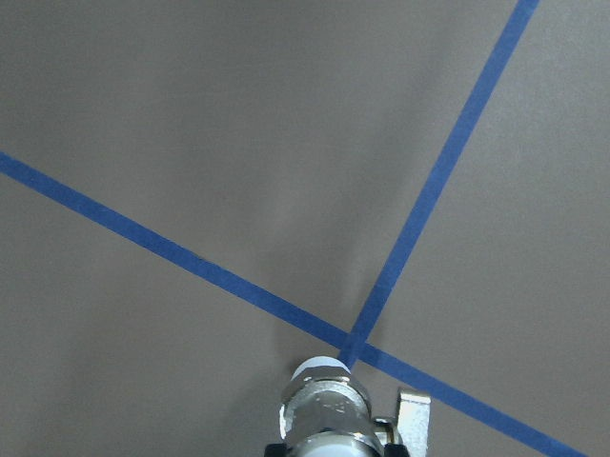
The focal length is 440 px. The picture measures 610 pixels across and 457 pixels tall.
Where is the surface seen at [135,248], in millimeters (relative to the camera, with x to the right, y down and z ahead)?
(-91, 10, 238)

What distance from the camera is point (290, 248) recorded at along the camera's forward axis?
0.783 feet

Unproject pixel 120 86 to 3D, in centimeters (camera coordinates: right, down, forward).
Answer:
(-9.8, -7.7, 23.5)

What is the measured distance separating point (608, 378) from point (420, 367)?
0.104 meters

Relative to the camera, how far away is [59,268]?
238mm

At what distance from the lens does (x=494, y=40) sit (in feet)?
0.774

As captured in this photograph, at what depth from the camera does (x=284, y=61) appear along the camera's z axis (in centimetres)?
23.6

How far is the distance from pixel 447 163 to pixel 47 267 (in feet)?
0.730

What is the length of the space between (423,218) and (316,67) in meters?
0.099

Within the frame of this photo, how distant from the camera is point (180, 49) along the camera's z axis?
23.5 cm

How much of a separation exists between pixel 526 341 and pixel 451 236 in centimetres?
7.1

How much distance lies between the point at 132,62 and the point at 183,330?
0.480 feet

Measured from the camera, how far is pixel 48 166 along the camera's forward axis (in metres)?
0.236

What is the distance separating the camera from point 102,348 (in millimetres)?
239

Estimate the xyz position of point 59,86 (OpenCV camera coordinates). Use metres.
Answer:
(-0.131, -0.077, 0.235)

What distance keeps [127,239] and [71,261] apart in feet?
0.107

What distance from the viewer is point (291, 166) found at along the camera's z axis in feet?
0.778

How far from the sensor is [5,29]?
23.4cm
